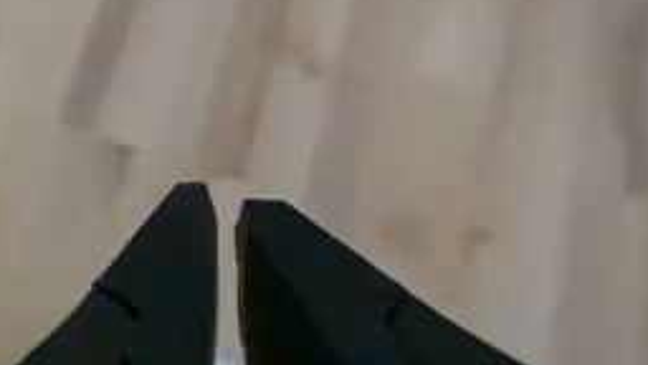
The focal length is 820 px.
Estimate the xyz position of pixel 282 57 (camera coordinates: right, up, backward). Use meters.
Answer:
(-0.024, 0.069, -0.451)

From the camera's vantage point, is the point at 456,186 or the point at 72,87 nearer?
the point at 72,87

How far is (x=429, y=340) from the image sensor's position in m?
0.072

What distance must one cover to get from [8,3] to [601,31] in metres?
0.340

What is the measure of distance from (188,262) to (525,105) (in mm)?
418

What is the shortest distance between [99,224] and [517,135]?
0.229 meters

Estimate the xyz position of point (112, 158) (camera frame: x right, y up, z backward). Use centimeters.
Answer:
(-10.7, 1.2, -40.8)

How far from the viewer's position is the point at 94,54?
0.423 meters

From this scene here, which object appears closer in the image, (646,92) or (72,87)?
(72,87)

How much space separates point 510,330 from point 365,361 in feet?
1.254

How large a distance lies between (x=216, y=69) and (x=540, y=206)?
18.3 cm

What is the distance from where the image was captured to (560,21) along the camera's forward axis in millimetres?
503

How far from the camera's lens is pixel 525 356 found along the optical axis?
0.434 m

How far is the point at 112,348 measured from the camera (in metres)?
0.064

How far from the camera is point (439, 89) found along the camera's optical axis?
469 millimetres

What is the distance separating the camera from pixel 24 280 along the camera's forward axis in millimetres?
380

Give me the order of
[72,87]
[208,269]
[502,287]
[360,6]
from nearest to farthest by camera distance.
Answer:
1. [208,269]
2. [72,87]
3. [502,287]
4. [360,6]

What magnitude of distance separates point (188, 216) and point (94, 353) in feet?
0.106

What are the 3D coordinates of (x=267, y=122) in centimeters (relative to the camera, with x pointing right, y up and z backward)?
(-3.1, 3.1, -43.6)

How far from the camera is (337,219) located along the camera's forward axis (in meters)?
0.431

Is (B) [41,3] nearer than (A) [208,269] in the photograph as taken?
No

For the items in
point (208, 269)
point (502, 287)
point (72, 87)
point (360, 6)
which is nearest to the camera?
point (208, 269)

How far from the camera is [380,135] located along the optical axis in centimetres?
45.1
